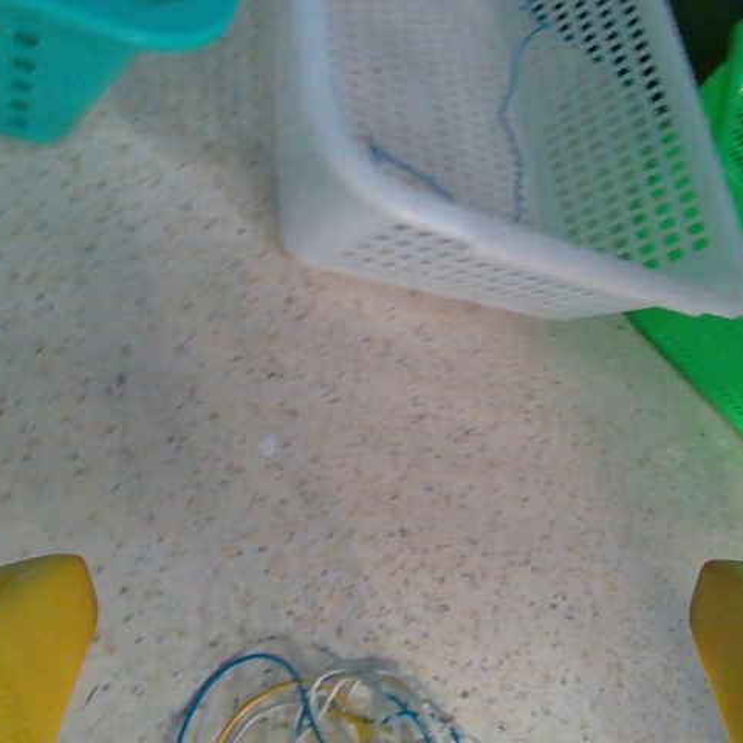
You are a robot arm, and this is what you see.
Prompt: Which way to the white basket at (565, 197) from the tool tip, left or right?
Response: right

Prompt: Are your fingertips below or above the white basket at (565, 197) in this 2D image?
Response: below

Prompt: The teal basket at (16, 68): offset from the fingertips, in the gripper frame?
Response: 0.116 m to the left, 0.072 m up and 0.136 m forward

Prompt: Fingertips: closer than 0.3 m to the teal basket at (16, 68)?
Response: yes

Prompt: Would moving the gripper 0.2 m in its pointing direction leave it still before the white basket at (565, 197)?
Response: yes

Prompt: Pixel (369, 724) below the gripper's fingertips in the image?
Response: yes

